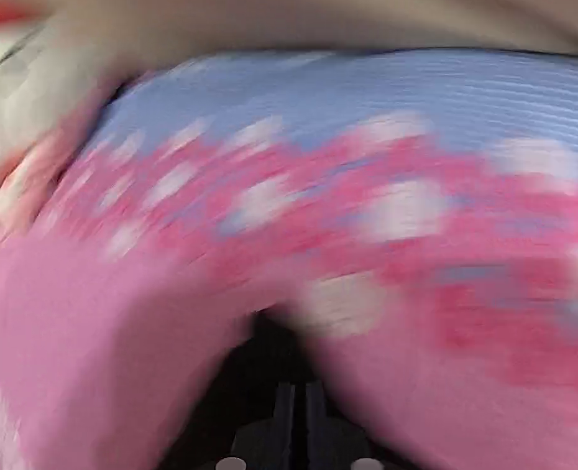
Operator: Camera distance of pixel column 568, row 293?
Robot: That's 12.2 cm.
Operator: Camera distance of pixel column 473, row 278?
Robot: That's 14.6 cm.
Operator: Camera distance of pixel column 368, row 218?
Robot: That's 18.8 cm.
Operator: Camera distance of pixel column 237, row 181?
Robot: That's 25.5 cm.
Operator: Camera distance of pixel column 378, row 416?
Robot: That's 13.1 cm.
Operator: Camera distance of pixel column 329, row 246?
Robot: That's 18.9 cm.
